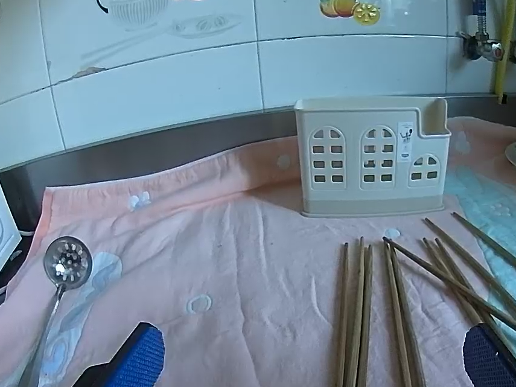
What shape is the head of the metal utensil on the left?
It is round, with small holes in it.
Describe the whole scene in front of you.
A pink cloth covers a surface in front of a white tiled wall, with a cream plastic holder standing on it towards the back. A metal slotted ladle lies on the left, and a number of wooden chopsticks are spread out on the right. Two blue gripper tips show at the bottom of the view.
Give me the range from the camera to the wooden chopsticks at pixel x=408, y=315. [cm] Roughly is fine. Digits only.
31
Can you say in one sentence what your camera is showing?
It shows a cream plastic holder, wooden chopsticks and a metal slotted ladle on a pink cloth by a tiled wall.
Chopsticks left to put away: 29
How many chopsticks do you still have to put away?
29 chopsticks
